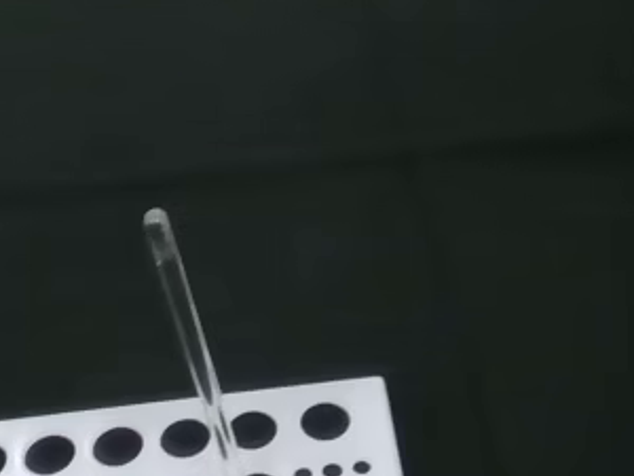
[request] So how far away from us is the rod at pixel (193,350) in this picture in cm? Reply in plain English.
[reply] Close to 45.9 cm.
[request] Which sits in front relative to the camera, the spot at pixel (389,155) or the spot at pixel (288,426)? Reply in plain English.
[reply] The spot at pixel (288,426), by the look of it.
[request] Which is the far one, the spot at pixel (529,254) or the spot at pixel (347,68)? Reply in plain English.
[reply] That would be the spot at pixel (347,68).
